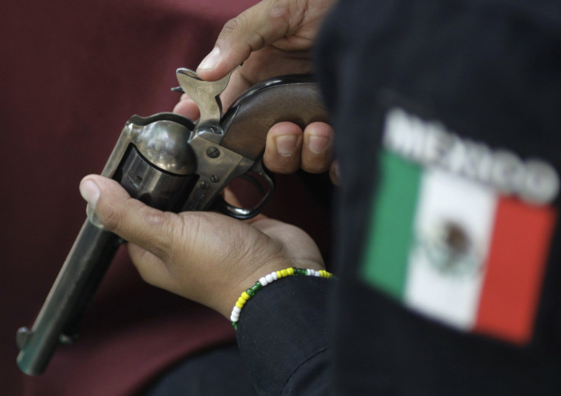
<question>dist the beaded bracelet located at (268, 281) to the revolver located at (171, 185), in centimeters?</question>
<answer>Roughly 9.0 centimeters.</answer>
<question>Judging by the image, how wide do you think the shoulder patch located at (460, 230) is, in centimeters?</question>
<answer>Roughly 7.9 centimeters.</answer>
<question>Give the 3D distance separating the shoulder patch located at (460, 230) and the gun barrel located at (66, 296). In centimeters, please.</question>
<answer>Roughly 35.2 centimeters.</answer>
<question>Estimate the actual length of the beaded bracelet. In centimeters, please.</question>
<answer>Roughly 5.9 centimeters.</answer>
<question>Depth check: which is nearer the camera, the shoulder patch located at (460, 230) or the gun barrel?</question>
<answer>The shoulder patch.</answer>
